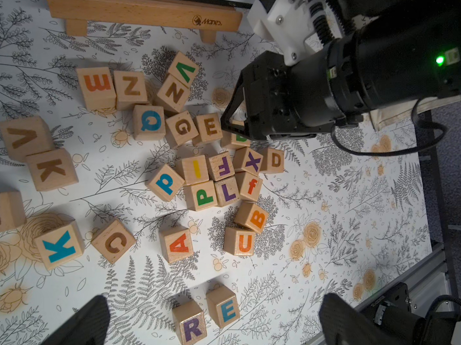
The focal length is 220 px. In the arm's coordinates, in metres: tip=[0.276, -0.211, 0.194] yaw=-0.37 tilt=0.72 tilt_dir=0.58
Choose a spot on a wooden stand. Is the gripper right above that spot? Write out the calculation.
Wooden stand: at (143, 10)
Going straight down, the gripper lands at: (143, 240)
Error right in the image ≈ -0.015 m
Error up in the image ≈ 0.212 m
Image right, in the arm's axes = (cos(yaw), sin(yaw)) = (cos(-0.37), sin(-0.37)) = (0.932, -0.362)
Image up, in the arm's axes = (-sin(yaw), cos(yaw)) = (0.362, 0.932)
Move = error right × image right + error up × image up = -0.015 × (0.932, -0.362) + 0.212 × (0.362, 0.932) = (0.063, 0.203) m
Target = tip + move = (0.276, -0.211) + (0.063, 0.203) = (0.339, -0.008) m
Distance to move = √(0.063² + 0.203²) = 0.213 m
Lined up (within 0.02 m)? 0.213 ≥ 0.02, so no
